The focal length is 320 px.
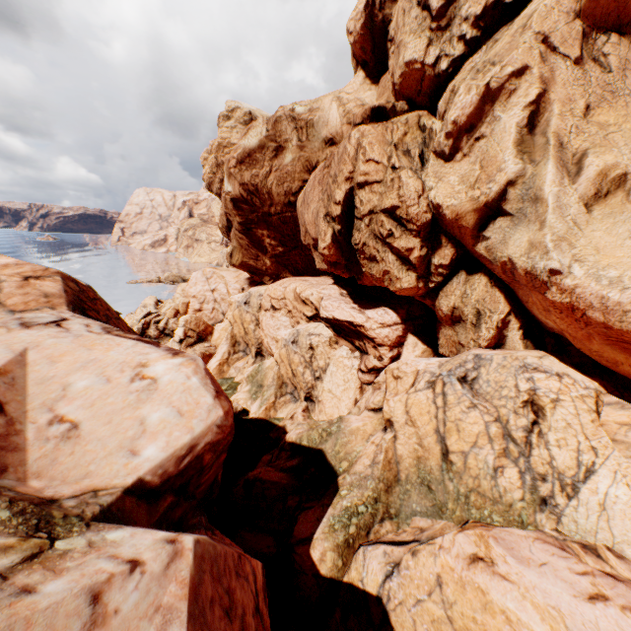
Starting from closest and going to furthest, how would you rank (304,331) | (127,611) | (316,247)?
(127,611) < (316,247) < (304,331)

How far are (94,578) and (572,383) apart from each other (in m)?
13.7

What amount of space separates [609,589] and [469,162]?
13375 millimetres

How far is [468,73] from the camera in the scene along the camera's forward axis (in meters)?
13.5

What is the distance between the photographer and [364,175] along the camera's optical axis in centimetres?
1535

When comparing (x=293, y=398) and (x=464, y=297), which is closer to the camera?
(x=464, y=297)

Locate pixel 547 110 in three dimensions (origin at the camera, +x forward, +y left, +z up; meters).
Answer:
(11.07, -8.15, 7.18)

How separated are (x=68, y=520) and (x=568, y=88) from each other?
18756 mm

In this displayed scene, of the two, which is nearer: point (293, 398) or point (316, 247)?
point (316, 247)

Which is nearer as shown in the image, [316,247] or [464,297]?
[464,297]

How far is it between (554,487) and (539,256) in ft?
24.0

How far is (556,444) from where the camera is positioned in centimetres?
1034

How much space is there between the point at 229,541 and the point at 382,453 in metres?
6.91

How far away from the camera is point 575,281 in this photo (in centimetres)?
891

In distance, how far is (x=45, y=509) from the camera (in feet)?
17.5

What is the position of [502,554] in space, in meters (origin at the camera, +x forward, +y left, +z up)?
(8.32, -4.93, -6.31)

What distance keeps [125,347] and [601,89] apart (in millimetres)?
19019

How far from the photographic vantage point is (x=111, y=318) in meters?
13.4

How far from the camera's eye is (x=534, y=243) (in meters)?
9.80

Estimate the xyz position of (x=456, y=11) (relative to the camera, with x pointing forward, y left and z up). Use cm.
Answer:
(1438, -645, 1386)

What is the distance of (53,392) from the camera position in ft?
26.0

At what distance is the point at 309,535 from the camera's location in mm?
11336

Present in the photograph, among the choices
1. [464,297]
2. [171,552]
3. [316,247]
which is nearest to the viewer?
[171,552]
